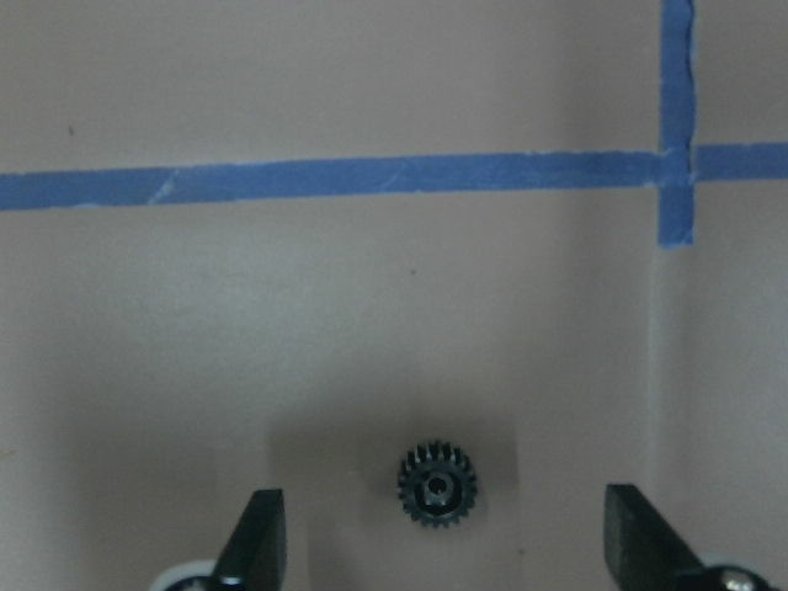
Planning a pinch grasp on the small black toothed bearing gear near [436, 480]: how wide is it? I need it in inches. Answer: 0.9 inches
